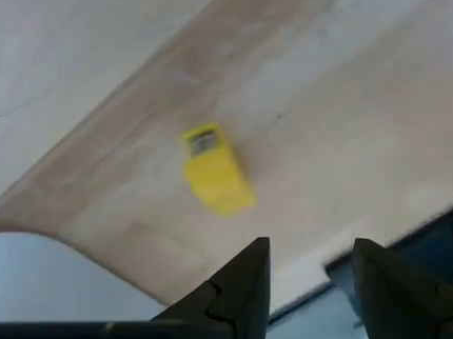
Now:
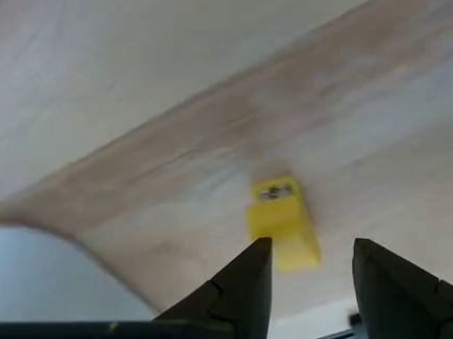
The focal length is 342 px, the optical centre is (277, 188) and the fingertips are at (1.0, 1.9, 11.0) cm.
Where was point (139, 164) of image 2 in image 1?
[94, 153]
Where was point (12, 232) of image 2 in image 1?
[0, 239]
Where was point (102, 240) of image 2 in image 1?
[79, 231]
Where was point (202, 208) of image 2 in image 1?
[156, 183]
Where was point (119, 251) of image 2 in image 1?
[97, 239]
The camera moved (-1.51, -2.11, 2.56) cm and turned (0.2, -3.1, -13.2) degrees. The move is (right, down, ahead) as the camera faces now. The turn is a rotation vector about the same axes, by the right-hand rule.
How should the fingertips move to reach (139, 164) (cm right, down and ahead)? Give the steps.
Match in image 1: (94, 153)
Lens distortion: small
Without the rotation = (94, 153) rotated by (-0.2, 3.1, 13.2) degrees = (129, 117)
Shift in y = 117 − 164 = -47 px
Pixels from centre = 117 − 188 = -71 px
Depth = (focal length × move down − pixels from centre × move ahead) ÷ shift = (342 × (-2.11) − (-71) × 2.56) ÷ (-47) = (-721.62 − (-181.76)) ÷ (-47) = -539.86 ÷ (-47) = 11.5 cm
Right of the camera = (x − centre x) × depth ÷ focal length = (139 − 277) × 11.5 ÷ 342 = -4.6 cm
Down from the camera = (y − centre y) × depth ÷ focal length = (164 − 188) × 11.5 ÷ 342 = -0.8 cm
From the fingertips = (right, down, depth) − fingertips = (-4.6, -0.8, 11.5) − (1.0, 1.9, 11.0) = (-5.6, -2.7, 0.5) cm
If I closed now, would that point be between the fingertips? no
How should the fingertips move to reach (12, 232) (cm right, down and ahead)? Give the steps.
Match in image 1: (0, 239)
Lens distortion: small
Without the rotation = (0, 239) rotated by (-0.2, 3.1, 13.2) degrees = (25, 178)
Shift in y = 178 − 232 = -54 px
Pixels from centre = 178 − 188 = -10 px
Depth = (focal length × move down − pixels from centre × move ahead) ÷ shift = (342 × (-2.11) − (-10) × 2.56) ÷ (-54) = (-721.62 − (-25.6)) ÷ (-54) = -696.02 ÷ (-54) = 12.9 cm
Right of the camera ≈ -10.2 cm
Down from the camera ≈ 1.7 cm
From the fingertips = (right, down, depth) − fingertips = (-10.2, 1.7, 12.9) − (1.0, 1.9, 11.0) = (-11.2, -0.2, 1.9) cm
If I closed now, would that point be between the fingertips? no
